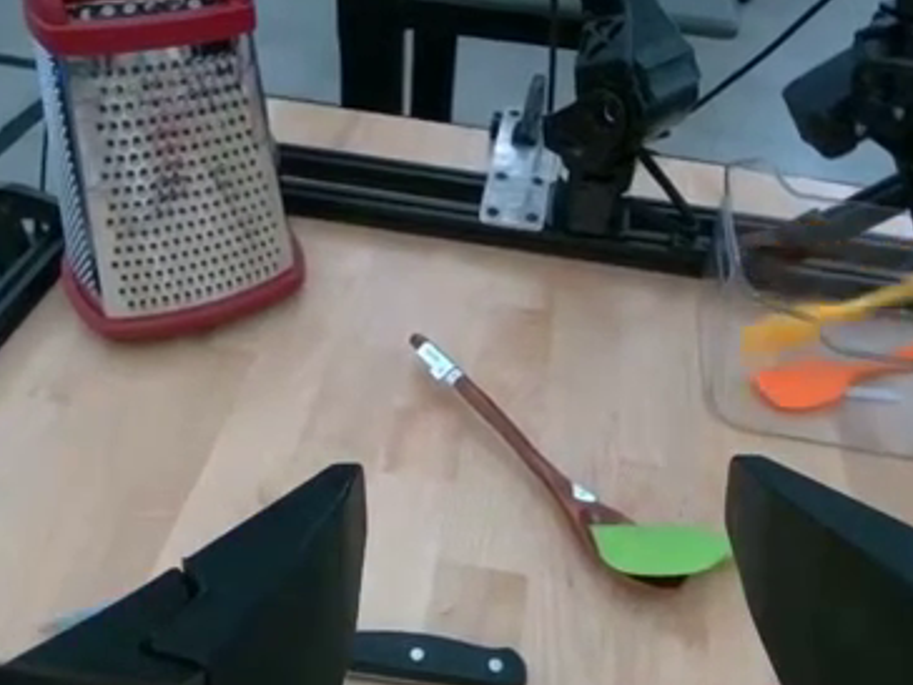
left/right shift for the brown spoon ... 5.0 cm right
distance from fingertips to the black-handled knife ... 29.0 cm
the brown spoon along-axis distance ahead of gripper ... 29.3 cm
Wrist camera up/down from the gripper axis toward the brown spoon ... down
